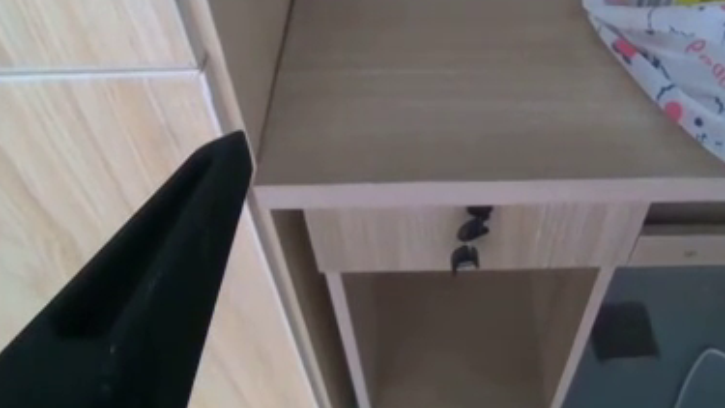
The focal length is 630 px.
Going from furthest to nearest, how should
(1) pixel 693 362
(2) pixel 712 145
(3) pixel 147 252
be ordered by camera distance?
1. (1) pixel 693 362
2. (2) pixel 712 145
3. (3) pixel 147 252

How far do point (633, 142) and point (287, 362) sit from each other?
0.426 metres

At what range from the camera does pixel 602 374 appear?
1039mm

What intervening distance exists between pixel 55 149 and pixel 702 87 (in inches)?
18.26

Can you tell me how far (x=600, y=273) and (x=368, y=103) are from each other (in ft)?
0.935

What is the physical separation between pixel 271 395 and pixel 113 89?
1.531 feet

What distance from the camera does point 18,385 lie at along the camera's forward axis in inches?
3.03

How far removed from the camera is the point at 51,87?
0.412m

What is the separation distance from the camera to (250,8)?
470 millimetres

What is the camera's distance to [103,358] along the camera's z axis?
79 millimetres

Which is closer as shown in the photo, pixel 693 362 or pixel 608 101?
pixel 608 101

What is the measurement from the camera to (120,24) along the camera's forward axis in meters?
0.373

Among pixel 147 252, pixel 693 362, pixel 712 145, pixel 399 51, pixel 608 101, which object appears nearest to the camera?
pixel 147 252

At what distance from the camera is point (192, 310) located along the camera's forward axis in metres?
0.103

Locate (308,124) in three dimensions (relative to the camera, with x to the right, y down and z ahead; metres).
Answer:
(-0.041, -0.063, 0.513)

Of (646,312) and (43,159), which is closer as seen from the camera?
(43,159)

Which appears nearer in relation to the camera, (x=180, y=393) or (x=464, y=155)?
(x=180, y=393)

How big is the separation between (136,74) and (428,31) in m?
0.273

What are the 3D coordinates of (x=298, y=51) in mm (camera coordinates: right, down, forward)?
(-55, -135, 569)

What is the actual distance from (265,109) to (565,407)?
75.9cm

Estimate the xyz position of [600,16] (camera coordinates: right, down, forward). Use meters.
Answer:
(0.208, -0.163, 0.529)

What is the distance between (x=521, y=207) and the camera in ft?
1.631

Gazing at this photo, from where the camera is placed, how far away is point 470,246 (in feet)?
1.754
